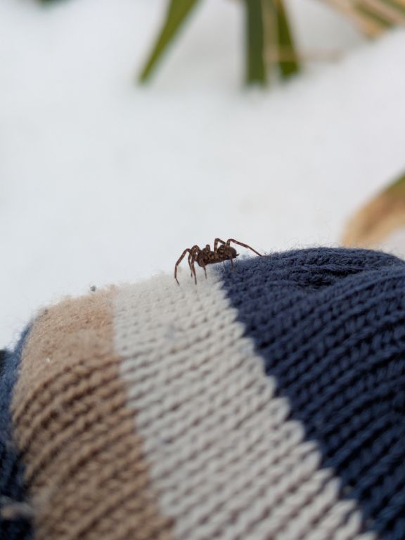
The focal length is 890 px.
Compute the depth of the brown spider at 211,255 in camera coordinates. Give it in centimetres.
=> 19.5 cm
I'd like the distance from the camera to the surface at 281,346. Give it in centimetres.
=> 16.5 cm
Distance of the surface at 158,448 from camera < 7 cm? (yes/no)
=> no
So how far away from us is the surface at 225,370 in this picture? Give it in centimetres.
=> 16.3 cm
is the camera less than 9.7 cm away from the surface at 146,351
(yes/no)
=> no
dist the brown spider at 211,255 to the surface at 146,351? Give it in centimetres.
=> 3.7 cm
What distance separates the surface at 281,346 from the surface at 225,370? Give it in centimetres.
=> 1.2 cm
